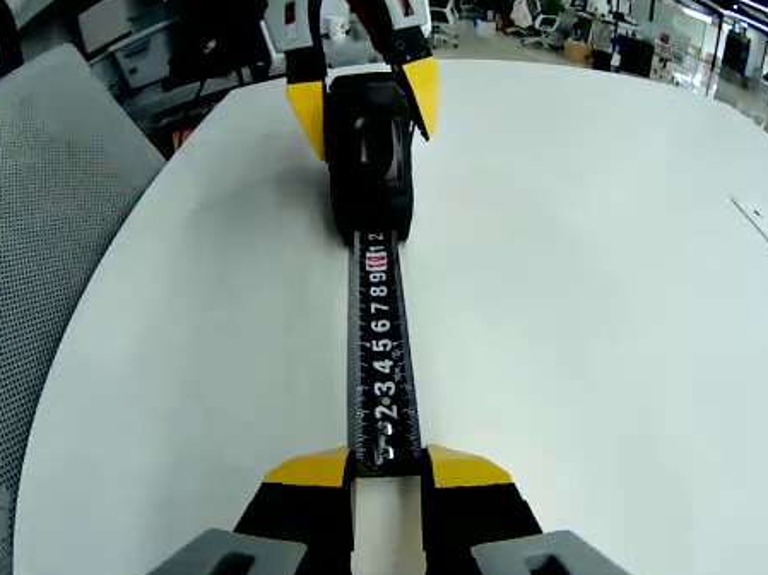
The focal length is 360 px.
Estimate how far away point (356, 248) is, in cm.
18.7
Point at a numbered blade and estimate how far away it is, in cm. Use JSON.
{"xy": [385, 433], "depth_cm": 11.8}
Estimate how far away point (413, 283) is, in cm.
18.8
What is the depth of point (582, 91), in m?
0.413
